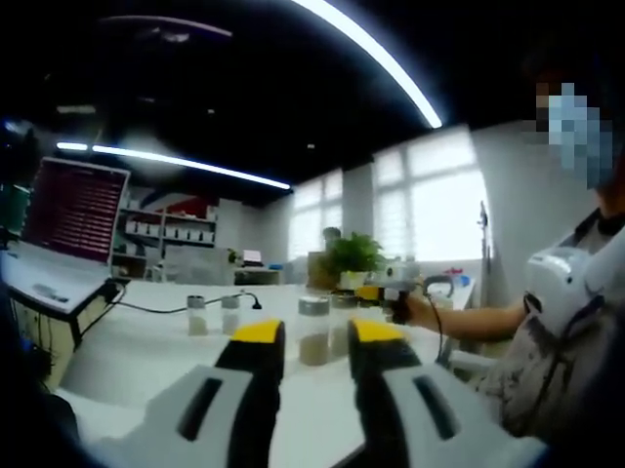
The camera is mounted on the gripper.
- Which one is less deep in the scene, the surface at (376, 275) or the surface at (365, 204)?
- the surface at (376, 275)
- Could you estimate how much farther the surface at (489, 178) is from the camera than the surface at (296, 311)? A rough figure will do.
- approx. 1.0 m
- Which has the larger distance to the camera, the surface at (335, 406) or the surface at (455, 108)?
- the surface at (455, 108)
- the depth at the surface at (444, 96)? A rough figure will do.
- approx. 1.8 m
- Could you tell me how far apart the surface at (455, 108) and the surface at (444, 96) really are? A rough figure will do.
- approx. 0.3 m
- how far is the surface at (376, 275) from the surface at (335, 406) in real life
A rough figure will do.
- approx. 1.2 m
